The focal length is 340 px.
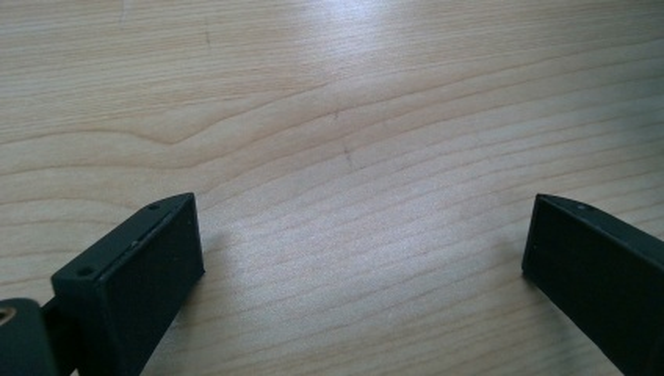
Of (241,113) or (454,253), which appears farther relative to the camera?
(241,113)

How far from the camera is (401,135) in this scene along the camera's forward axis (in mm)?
119

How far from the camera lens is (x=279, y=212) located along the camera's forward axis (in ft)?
0.35

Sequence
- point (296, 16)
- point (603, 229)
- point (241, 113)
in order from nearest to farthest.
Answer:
1. point (603, 229)
2. point (241, 113)
3. point (296, 16)

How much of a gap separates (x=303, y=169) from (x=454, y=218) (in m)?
0.05

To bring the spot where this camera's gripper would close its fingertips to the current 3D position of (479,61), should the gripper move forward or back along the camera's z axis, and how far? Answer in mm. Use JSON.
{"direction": "forward", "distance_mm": 20}

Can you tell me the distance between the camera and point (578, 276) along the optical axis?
0.07m

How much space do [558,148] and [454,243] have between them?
0.176 ft

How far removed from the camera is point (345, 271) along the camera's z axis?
0.323 ft

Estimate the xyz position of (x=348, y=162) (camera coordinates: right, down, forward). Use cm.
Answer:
(0.5, -0.9, 11.4)

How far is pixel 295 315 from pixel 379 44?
4.23 inches

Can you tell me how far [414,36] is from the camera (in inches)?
5.51

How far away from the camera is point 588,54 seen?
13.6 centimetres

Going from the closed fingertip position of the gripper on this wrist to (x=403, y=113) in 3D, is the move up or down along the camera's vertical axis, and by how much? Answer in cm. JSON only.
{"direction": "up", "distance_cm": 3.4}

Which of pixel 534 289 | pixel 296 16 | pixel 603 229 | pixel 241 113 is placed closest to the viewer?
pixel 603 229

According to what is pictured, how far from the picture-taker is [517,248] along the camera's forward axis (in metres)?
0.10

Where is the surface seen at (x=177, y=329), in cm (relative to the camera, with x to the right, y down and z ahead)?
(-4.2, 3.8, 9.2)

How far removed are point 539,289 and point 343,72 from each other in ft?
0.32

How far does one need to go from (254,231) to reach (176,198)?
0.092ft

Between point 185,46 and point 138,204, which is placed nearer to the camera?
point 138,204

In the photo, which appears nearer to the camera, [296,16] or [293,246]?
[293,246]

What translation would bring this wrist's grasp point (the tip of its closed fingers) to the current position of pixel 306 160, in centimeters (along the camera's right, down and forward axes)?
(-1.8, -1.7, 0.1)

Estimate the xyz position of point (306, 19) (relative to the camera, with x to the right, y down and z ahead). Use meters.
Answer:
(-0.011, -0.072, 0.145)

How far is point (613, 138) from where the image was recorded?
4.68 inches

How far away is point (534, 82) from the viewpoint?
13.0 centimetres

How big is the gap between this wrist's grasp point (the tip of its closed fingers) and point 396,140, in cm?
2.8

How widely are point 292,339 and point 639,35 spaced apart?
0.593 feet
